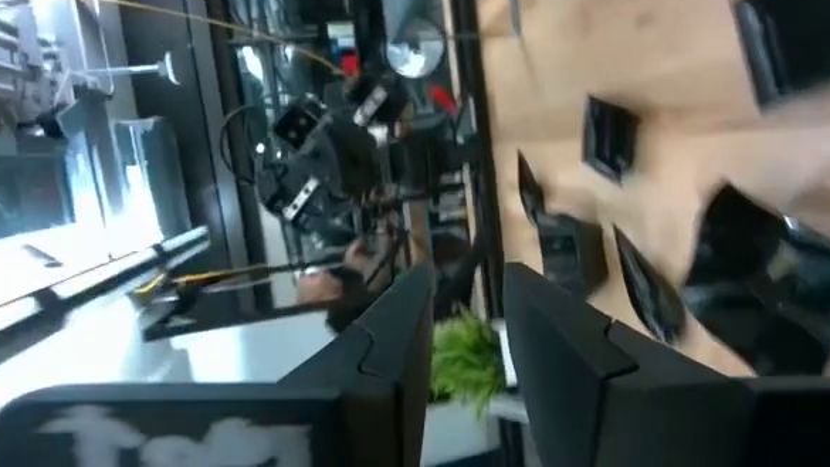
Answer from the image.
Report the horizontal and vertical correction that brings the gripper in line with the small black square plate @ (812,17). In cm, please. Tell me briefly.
About 16.0 cm to the right and 6.3 cm up.

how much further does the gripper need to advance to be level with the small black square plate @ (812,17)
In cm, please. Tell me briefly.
About 12.7 cm.

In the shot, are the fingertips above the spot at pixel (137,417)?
Yes.

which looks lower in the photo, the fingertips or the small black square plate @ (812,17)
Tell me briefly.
The fingertips are lower in the photo.

